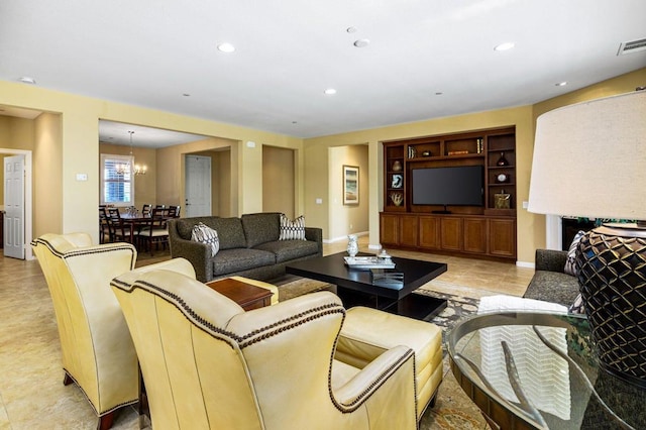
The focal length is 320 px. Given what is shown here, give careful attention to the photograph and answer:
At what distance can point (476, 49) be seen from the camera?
3.20 m

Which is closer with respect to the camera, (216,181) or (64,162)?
(64,162)

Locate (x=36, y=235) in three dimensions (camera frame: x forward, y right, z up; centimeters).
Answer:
(575, -511, -37)

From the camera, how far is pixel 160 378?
0.96 m

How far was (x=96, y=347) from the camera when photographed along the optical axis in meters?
1.53

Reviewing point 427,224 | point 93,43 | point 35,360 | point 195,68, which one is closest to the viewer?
point 35,360

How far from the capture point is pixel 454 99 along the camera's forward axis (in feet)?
15.9

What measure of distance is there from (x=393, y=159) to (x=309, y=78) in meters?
3.72

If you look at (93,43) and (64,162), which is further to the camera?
(64,162)

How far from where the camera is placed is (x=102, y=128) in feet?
22.8

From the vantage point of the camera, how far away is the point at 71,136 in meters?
4.53

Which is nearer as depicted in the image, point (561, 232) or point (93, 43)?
point (93, 43)

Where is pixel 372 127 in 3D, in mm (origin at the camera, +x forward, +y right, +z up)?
(6906, 1072, 1873)

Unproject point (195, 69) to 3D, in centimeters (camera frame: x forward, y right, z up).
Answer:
(366, -145, 166)

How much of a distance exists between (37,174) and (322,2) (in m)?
6.05

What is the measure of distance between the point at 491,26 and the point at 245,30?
212 centimetres

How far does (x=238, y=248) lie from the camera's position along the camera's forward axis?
14.4 ft

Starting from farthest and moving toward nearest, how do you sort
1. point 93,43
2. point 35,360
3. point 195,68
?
point 195,68 → point 93,43 → point 35,360

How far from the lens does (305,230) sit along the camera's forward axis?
5.05m

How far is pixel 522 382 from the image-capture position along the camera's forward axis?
1.11 metres

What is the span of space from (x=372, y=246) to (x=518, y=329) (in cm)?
568

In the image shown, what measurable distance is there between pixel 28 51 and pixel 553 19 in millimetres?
4878

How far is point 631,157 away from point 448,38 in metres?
2.76
